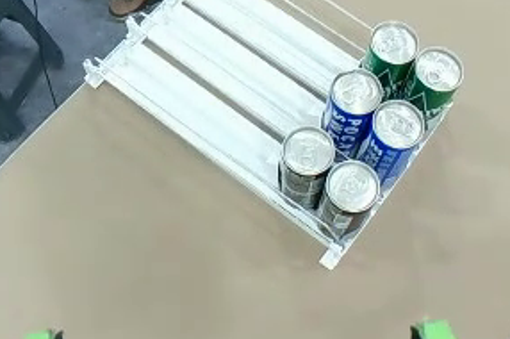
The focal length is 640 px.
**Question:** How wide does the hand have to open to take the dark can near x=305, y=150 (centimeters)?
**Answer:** ~4.6 cm

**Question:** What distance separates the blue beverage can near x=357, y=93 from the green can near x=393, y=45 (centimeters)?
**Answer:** ~6.9 cm

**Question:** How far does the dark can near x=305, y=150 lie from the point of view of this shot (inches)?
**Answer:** ~24.2 in

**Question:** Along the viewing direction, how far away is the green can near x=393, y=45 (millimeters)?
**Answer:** ~639 mm

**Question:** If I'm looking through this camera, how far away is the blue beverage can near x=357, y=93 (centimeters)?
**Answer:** ~61.8 cm

